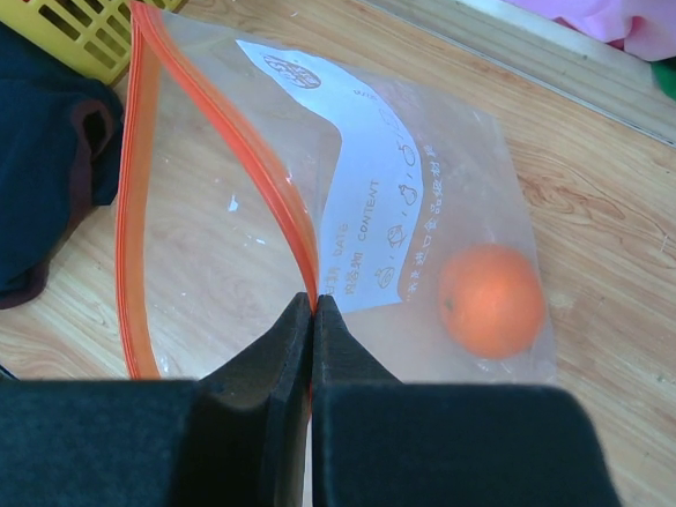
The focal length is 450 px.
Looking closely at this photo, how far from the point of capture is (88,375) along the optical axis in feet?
1.23

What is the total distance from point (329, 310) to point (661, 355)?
0.32 metres

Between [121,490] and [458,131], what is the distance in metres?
0.38

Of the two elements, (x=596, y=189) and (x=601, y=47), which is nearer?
(x=601, y=47)

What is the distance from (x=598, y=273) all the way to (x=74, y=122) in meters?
0.42

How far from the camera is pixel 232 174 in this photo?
1.290 ft

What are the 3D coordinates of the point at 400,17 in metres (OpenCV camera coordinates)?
(0.056, -0.212, 0.400)

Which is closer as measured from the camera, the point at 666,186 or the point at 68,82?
the point at 666,186

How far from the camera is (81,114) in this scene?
339mm

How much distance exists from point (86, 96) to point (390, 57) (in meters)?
0.26

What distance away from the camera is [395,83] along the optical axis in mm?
383

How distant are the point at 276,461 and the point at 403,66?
0.39 m

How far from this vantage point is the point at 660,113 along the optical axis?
329 mm

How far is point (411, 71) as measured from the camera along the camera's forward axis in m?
0.39

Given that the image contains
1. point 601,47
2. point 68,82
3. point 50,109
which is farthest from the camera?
point 68,82

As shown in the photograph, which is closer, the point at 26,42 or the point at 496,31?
the point at 496,31

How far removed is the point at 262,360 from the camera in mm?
89

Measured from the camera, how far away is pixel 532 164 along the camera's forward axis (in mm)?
363

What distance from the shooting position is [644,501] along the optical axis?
310 millimetres

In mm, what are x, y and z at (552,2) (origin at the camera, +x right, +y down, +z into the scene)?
(182, -213, 376)

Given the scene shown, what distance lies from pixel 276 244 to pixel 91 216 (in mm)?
175

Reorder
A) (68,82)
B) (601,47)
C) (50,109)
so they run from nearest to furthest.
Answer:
1. (601,47)
2. (50,109)
3. (68,82)

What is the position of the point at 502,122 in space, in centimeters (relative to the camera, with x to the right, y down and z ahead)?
(13.7, -10.9, 37.2)
